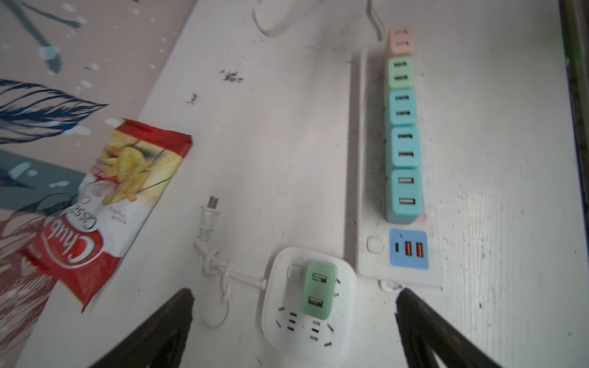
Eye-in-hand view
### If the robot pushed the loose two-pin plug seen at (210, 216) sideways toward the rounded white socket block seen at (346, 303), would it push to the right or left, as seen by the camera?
right

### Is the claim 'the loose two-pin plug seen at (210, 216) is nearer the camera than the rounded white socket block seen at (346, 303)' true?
no

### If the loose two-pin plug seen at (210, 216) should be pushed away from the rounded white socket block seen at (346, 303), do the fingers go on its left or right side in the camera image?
right

